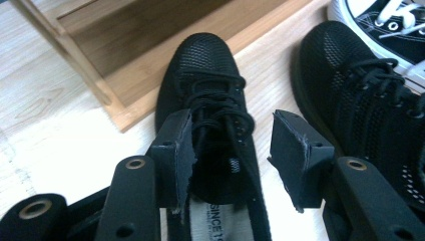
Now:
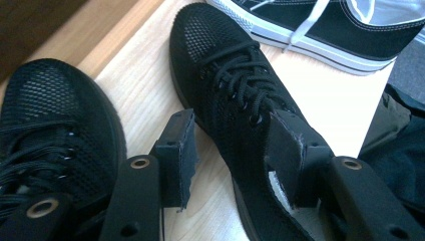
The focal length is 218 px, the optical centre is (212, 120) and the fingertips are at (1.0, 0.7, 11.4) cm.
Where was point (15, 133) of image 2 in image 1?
[194, 78]
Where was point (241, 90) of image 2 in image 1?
[399, 90]
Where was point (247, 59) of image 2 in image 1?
[386, 73]
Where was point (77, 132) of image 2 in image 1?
[240, 89]
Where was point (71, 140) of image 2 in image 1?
[236, 94]
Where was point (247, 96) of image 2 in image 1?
[403, 97]
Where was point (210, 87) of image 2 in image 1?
[352, 87]
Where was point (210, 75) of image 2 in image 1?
[355, 77]
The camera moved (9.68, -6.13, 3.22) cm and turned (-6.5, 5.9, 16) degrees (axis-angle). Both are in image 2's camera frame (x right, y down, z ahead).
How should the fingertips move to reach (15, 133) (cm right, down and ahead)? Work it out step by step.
In image 1: (194, 78)
Lens distortion: small
With the camera's turn undone = (194, 78) rotated by (6.5, -5.9, -16) degrees = (156, 61)
Parallax in x = 156 - 15 = 141 px
Pixels from centre = 156 - 212 = -56 px
Depth = (focal length · move right - pixels from centre · move ahead) / parallax = (218 · 9.68 - (-56) · 3.22) / 141 = (2110.24 - (-180.32)) / 141 = 2290.56 / 141 = 16.2 cm
Right of the camera ≈ -14.8 cm
Down from the camera ≈ 0.9 cm
Offset = (right, down, depth) - fingertips = (-14.8, 0.9, 16.2) - (1.0, 0.7, 11.4) = (-15.8, 0.2, 4.8) cm
Would closing now pinch that exact spot? no
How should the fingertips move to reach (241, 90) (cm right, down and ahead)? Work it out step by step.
In image 1: (399, 90)
Lens distortion: small
With the camera's turn undone = (399, 90) rotated by (6.5, -5.9, -16) degrees = (351, 22)
Parallax in x = 351 - 241 = 110 px
Pixels from centre = 351 - 212 = 139 px
Depth = (focal length · move right - pixels from centre · move ahead) / parallax = (218 · 9.68 - 139 · 3.22) / 110 = (2110.24 - 447.58) / 110 = 1662.66 / 110 = 15.1 cm
Right of the camera = (x - centre x) · depth / focal length = (241 - 212) · 15.1 / 218 = 2.0 cm
Down from the camera = (y - centre y) · depth / focal length = (90 - 120) · 15.1 / 218 = -2.1 cm
Offset = (right, down, depth) - fingertips = (2.0, -2.1, 15.1) - (1.0, 0.7, 11.4) = (1.0, -2.8, 3.7) cm
Would closing now pinch that exact spot? no
